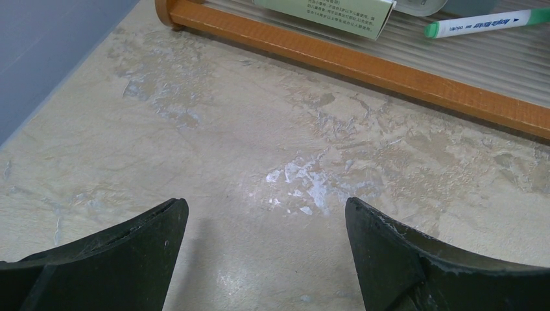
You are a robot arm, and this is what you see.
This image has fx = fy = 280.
| the green-capped marker pen at (480, 21) left/right of gripper | Right. |
| depth at the green-capped marker pen at (480, 21) | 231 millimetres. |
